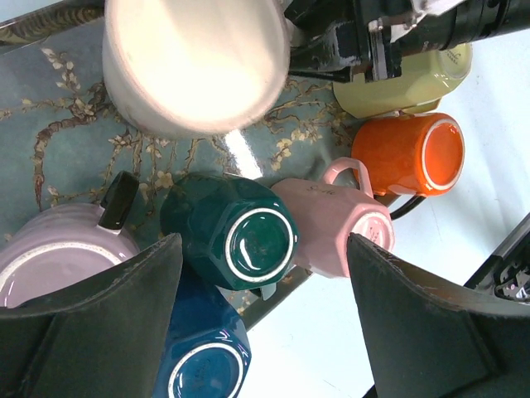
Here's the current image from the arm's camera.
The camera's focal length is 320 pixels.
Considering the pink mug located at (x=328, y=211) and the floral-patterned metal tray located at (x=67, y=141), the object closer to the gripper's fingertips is the pink mug.
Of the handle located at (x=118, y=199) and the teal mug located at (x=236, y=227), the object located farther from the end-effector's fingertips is the handle.
